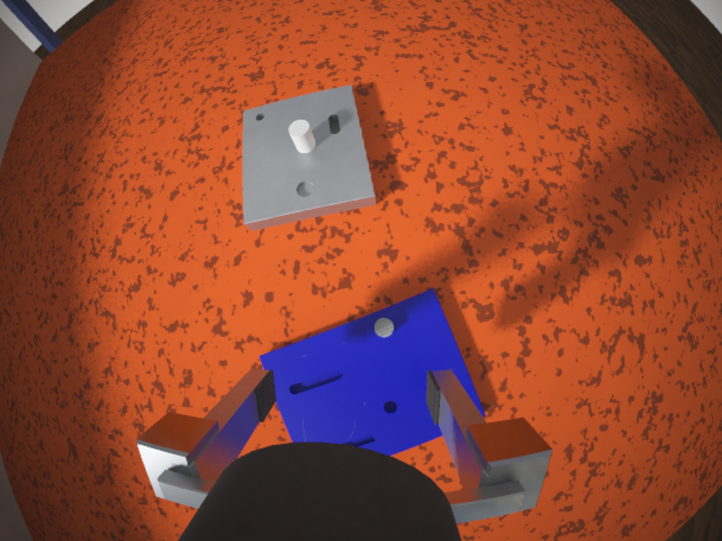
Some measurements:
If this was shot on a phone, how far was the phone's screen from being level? 13°.
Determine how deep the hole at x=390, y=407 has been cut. 0.6 centimeters.
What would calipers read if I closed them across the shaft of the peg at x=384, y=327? 1.1 centimeters.
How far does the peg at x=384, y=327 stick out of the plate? 0.7 centimeters.
